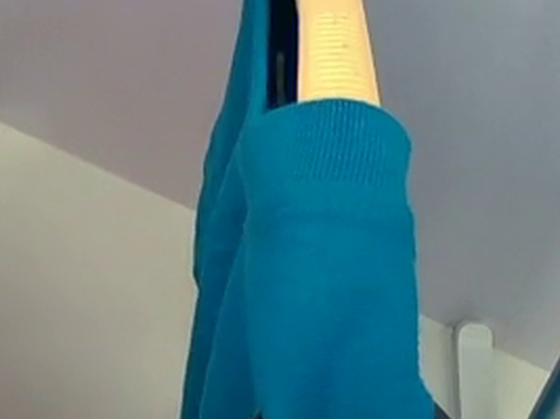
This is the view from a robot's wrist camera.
Question: Compare the depth of pixel (449, 72) and pixel (49, 103); which is closer to the camera?
Answer: Pixel (449, 72)

Question: depth of pixel (22, 386)
(Unit: centimeters)
Answer: Approx. 62.4 cm

Question: Pixel (458, 189) is how far from the camera in centimeters?
Answer: Approx. 59.9 cm

Question: Could you estimate how far pixel (309, 304) is from the camera in centimeters?
Answer: Approx. 13.1 cm

Question: depth check: pixel (118, 124) beyond pixel (456, 417)? Return a boolean.
Answer: True

Question: How far are pixel (449, 72) and pixel (22, 386) from each other in centimeters?
Answer: Approx. 38.6 cm

